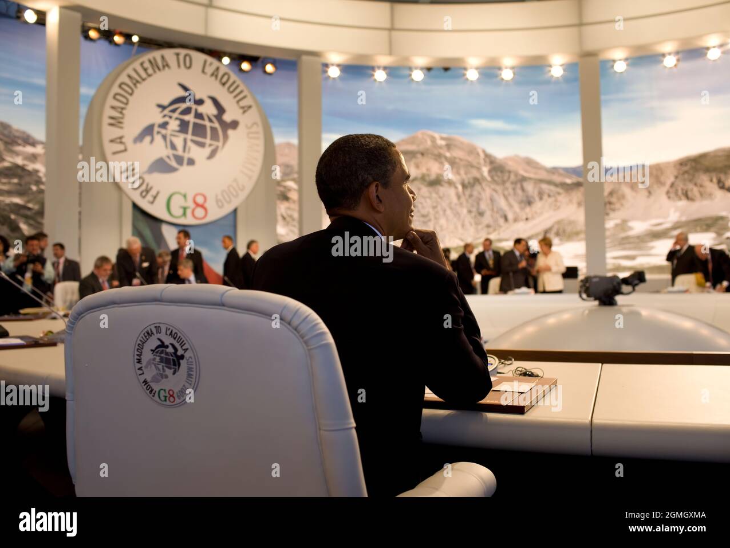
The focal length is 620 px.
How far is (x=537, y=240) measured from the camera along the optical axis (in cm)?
1208

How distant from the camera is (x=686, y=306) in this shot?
330cm

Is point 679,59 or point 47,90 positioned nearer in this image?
point 47,90

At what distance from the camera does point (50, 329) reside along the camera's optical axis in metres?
2.91

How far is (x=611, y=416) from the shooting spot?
1.07m

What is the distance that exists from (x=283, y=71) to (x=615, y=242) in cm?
689

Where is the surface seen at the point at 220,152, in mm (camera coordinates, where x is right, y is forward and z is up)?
(-2129, 9179, 1787)

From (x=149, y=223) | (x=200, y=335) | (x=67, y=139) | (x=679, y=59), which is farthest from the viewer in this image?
(x=679, y=59)

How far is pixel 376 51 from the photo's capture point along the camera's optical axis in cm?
898

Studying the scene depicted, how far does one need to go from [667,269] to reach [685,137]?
239 cm

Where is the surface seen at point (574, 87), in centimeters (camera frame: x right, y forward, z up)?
(402, 1196, 356)

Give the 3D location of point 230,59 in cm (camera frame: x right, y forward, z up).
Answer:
(-219, 1014, 349)

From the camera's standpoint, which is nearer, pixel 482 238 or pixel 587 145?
pixel 587 145

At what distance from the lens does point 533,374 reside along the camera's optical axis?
1.48m

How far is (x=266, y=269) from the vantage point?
112 centimetres

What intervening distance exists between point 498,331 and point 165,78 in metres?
6.77

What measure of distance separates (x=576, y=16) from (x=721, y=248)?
14.9 ft

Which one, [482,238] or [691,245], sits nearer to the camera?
[691,245]

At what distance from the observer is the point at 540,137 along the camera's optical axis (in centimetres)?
1212

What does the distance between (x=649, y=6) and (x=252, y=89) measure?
6304 millimetres

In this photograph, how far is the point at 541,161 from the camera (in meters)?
12.2

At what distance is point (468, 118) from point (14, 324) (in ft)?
33.0

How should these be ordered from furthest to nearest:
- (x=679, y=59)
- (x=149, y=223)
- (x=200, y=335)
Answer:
1. (x=679, y=59)
2. (x=149, y=223)
3. (x=200, y=335)
